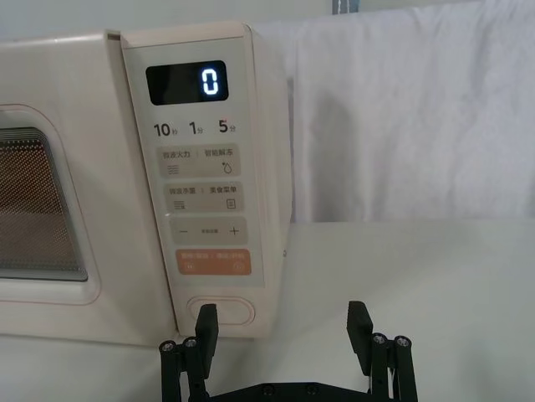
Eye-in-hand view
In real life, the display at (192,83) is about 2.0 in long.
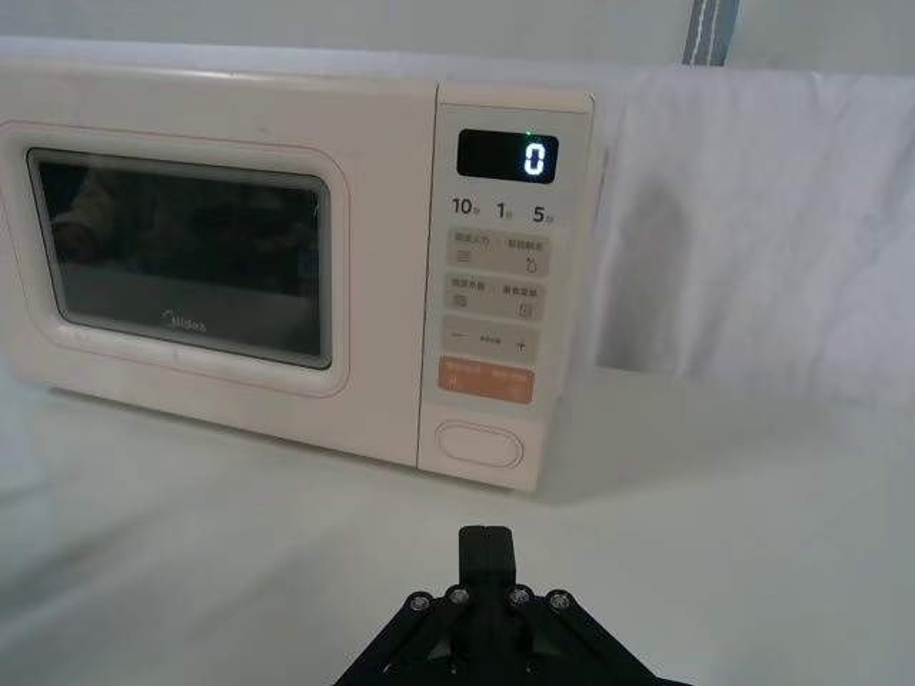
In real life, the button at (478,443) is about 2.2 in long.
